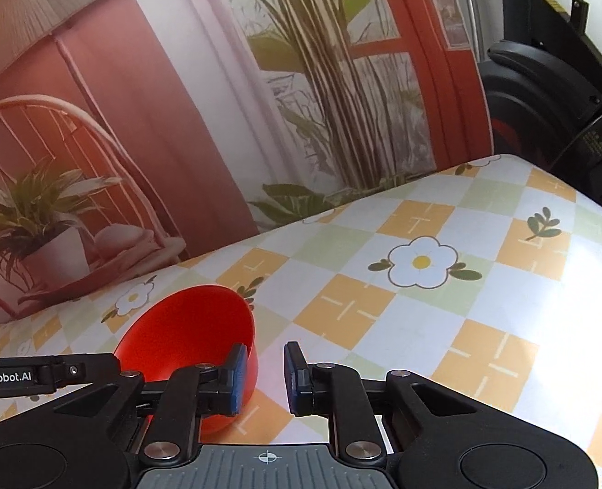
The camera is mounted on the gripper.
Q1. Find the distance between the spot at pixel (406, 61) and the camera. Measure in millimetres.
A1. 399 millimetres, roughly.

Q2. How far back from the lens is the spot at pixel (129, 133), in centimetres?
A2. 39.7 centimetres from the camera.

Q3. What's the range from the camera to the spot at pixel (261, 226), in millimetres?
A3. Roughly 514 millimetres.

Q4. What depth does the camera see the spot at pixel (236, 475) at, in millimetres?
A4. Depth: 47 millimetres.

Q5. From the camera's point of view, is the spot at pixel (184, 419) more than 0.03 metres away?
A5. Yes

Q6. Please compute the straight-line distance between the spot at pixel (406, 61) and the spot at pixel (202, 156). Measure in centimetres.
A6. About 30.8 centimetres.

